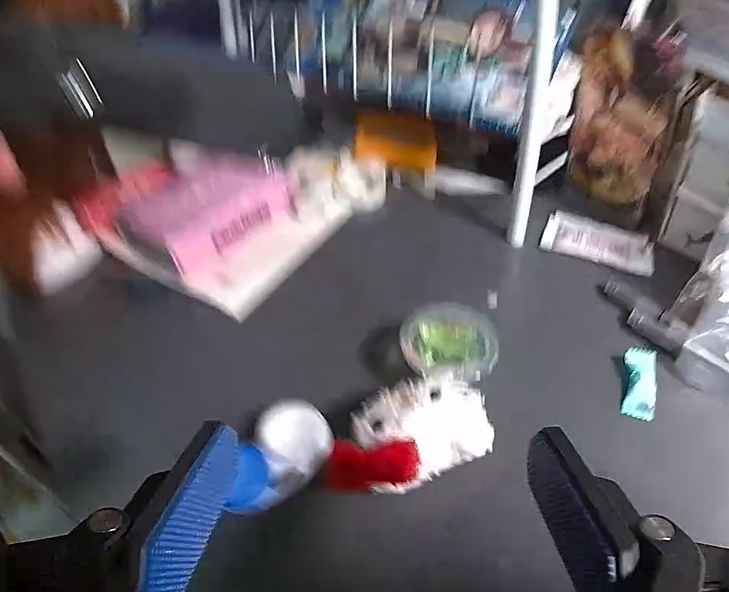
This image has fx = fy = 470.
(1) farther from camera: the white plush toy @ (432,421) than the spot at (358,35)? Yes or no?
Solution: no
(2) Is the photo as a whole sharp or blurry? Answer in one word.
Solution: Blurry
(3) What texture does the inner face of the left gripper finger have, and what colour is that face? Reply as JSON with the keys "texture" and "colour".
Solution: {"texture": "ridged", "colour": "blue"}
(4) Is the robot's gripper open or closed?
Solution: Open, jaws apart
(5) For the round green-filled dish @ (447,342) and the spot at (489,65), which is farther from the camera?
Solution: The farther one is the spot at (489,65).
